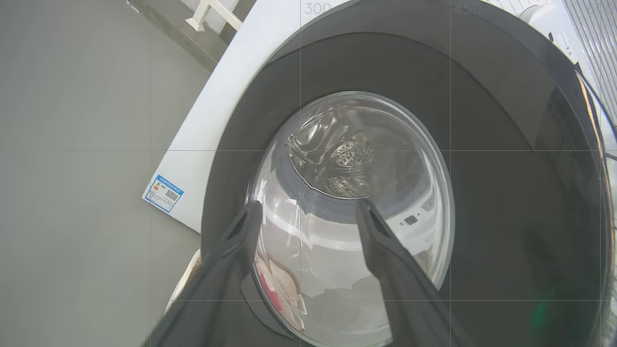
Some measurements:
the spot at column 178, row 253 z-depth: 592 mm
